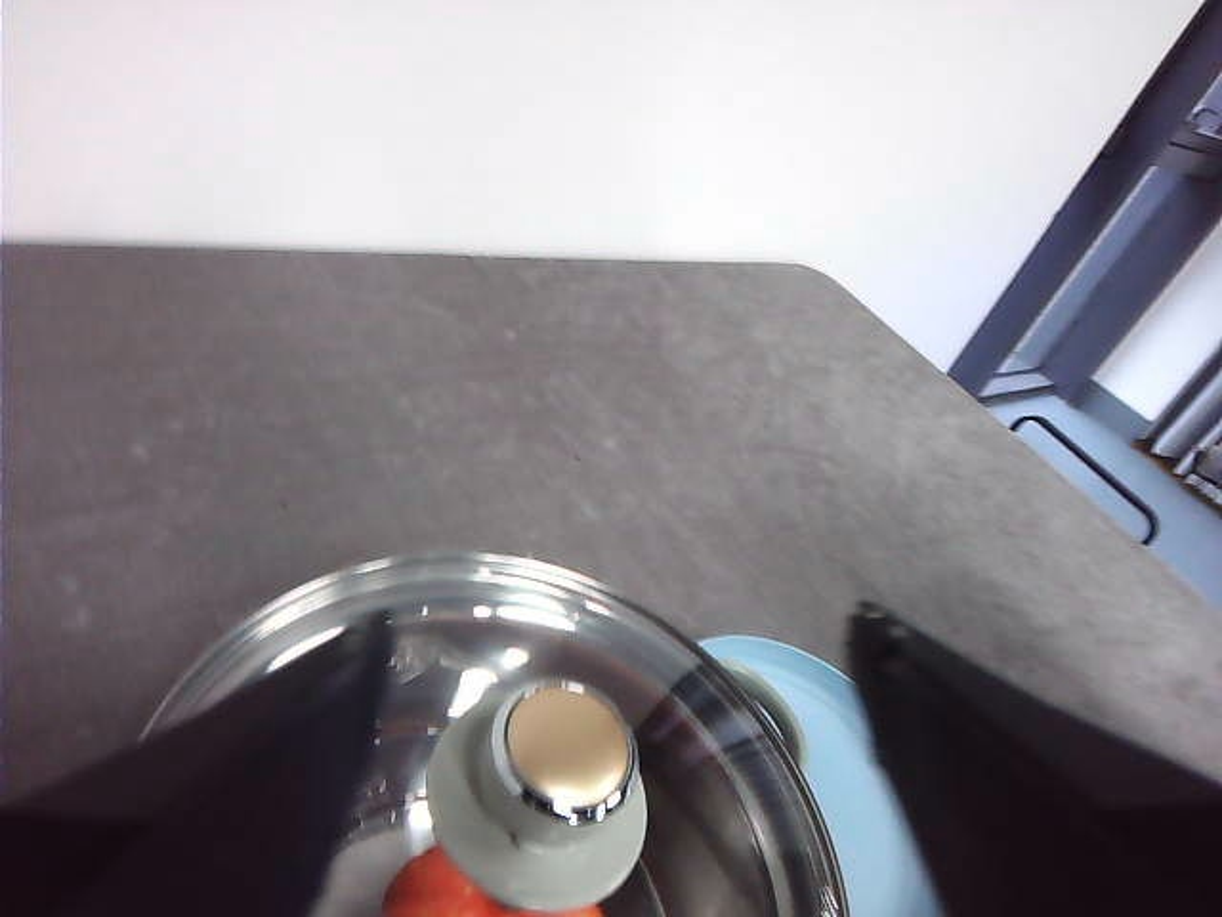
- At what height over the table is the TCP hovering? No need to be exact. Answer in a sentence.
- I'd estimate 31 cm.
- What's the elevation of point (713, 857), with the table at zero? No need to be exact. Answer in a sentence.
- Its height is 10 cm.
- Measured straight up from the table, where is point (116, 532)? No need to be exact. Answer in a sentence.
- Its height is 0 cm.
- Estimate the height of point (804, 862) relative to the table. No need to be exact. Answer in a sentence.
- Its height is 13 cm.
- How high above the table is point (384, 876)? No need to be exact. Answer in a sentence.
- Its height is 5 cm.
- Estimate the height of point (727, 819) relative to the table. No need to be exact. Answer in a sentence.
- Its height is 11 cm.
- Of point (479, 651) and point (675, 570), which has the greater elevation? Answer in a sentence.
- Point (479, 651) is higher.
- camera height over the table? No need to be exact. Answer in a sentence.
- It's 40 cm up.
